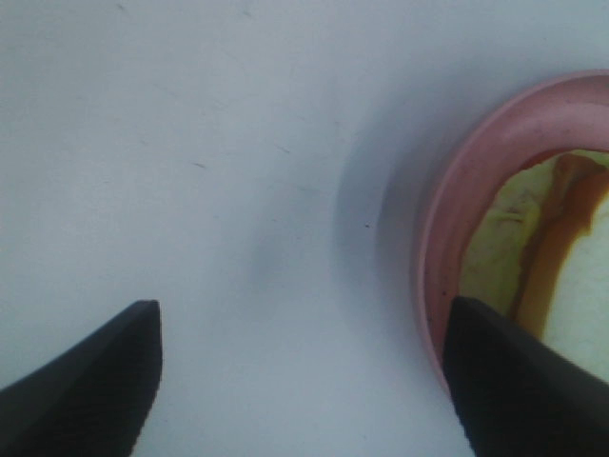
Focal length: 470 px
The sandwich seen at (581, 285) and the spot at (21, 373) sit about 10.8 in from each other.
The round pink plate seen at (455, 195) and the spot at (88, 274) sit about 7.6 in from each other.
The spot at (603, 16) and the spot at (243, 349) sit about 11.0 in from each other.
The spot at (136, 354) and the spot at (280, 122) sit about 6.7 in from each other.
The estimated depth of the spot at (88, 274) from the camera is 9.4 in.
Relative to the camera, the sandwich seen at (581, 285) sits at a depth of 8.8 in.
The round pink plate seen at (455, 195) appears at a camera distance of 10.0 in.
From the look of it, the spot at (280, 122) is 9.8 in from the camera.
